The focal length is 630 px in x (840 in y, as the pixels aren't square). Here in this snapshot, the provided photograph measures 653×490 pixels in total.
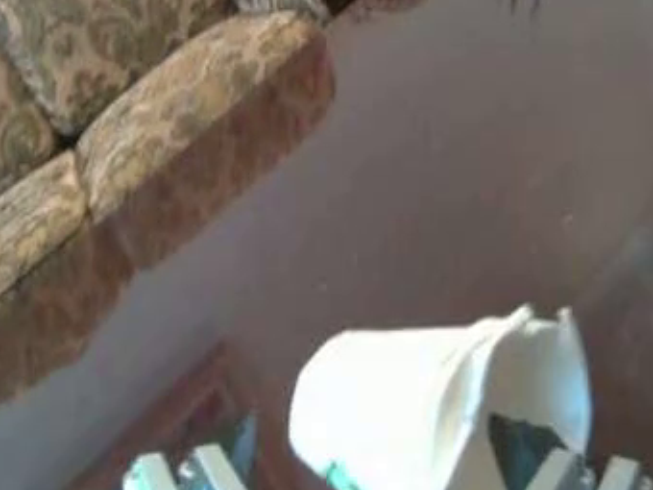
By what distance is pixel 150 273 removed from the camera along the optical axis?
1.823 feet

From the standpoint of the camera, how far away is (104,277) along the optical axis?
24.05 inches

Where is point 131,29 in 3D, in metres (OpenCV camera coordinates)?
(-0.489, -0.403, 1.554)

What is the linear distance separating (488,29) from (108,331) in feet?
1.260

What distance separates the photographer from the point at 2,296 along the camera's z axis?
1021mm

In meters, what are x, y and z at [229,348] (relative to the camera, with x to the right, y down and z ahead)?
(-0.063, 0.050, 0.403)

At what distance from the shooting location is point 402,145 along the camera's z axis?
479 mm

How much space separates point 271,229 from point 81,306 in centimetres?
21.5

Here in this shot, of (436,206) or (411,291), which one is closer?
(411,291)

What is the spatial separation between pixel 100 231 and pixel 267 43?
56.5 cm

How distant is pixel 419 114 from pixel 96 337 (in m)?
0.300

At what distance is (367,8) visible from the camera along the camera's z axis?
79.3 cm

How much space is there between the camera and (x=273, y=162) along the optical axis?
0.596 metres

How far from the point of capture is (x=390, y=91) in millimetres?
571

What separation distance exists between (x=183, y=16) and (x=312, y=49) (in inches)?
35.70

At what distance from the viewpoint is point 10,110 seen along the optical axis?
59.36 inches

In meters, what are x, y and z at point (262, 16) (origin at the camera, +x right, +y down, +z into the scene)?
(-0.139, -0.365, 1.326)

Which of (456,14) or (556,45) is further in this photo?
(456,14)

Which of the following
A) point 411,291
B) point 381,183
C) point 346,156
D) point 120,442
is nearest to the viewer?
point 411,291

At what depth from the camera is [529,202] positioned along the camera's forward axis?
34.9 cm

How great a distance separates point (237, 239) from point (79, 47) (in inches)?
47.11

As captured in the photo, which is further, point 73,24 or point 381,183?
point 73,24

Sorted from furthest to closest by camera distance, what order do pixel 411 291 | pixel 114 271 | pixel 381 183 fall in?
pixel 114 271 > pixel 381 183 > pixel 411 291
